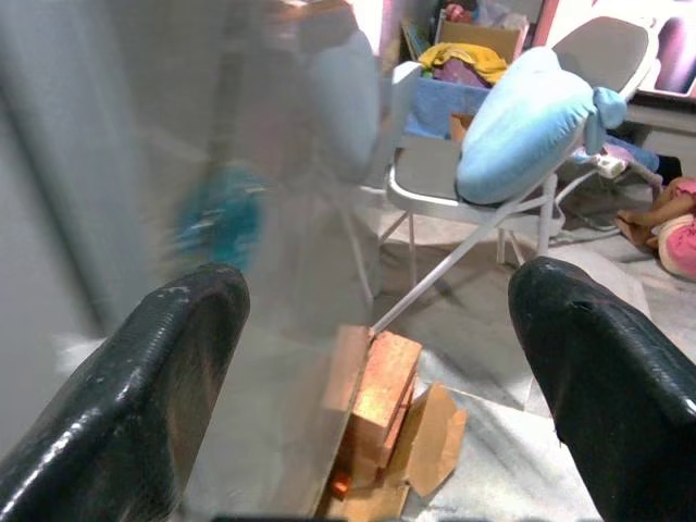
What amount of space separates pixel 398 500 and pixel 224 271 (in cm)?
78.2

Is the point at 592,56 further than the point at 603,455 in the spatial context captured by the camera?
Yes

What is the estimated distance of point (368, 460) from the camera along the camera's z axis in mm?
796

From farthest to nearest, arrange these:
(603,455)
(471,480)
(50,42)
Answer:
(471,480), (50,42), (603,455)

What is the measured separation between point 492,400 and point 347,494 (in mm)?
403

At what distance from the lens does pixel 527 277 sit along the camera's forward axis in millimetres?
100

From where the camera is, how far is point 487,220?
35.94 inches

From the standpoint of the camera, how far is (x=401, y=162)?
1.034 metres

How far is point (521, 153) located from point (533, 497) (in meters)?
0.649

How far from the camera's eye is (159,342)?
0.212 ft

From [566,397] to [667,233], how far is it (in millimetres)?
1733

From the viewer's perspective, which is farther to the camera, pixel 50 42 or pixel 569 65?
pixel 569 65

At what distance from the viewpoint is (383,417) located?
743 millimetres

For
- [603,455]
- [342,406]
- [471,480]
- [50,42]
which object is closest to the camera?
[603,455]

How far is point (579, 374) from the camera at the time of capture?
2.91 inches

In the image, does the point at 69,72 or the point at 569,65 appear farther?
the point at 569,65

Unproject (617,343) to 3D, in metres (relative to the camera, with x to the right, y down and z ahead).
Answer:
(0.040, 0.012, 0.066)

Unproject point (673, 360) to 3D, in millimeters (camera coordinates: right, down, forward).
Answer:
(46, 14, 63)

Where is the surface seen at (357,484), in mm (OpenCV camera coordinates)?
(12, 416, 824)

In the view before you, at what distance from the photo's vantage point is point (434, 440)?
2.856 feet

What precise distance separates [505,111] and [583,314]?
3.134 ft

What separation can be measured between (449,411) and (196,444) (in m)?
0.951

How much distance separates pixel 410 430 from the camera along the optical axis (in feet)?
2.868
